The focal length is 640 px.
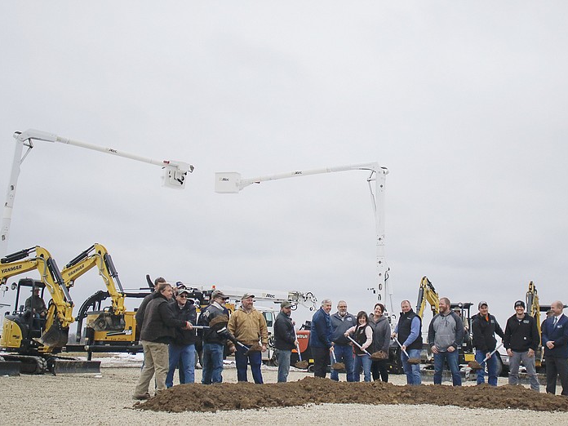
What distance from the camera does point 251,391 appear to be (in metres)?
8.85

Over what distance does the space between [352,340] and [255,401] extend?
4004mm

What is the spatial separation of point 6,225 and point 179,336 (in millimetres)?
9407

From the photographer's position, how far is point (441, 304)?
11669mm

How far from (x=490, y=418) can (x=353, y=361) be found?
475 centimetres

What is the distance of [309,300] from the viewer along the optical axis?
2817 centimetres

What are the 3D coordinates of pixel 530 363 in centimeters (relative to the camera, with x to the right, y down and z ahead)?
(446, 273, 1144)

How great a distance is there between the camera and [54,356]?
18.7 m

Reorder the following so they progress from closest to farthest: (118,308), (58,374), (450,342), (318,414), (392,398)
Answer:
(318,414), (392,398), (450,342), (58,374), (118,308)

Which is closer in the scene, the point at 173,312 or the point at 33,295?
the point at 173,312

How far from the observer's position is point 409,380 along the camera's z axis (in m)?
12.0

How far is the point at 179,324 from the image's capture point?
9.66m

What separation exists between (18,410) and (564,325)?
8401 mm

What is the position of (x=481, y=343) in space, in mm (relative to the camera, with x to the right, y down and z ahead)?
(3868, 2545, 12352)

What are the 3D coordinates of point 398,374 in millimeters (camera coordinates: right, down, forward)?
(3847, 5406, 21253)

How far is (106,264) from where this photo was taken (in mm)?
19711

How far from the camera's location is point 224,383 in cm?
929

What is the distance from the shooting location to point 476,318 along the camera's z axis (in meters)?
12.6

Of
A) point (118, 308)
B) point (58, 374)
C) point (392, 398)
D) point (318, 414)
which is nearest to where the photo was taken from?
point (318, 414)

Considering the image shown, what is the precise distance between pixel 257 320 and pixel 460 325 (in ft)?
12.3

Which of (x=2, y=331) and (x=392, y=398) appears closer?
(x=392, y=398)

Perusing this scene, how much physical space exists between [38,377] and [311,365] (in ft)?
31.0

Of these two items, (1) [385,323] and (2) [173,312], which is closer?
(2) [173,312]
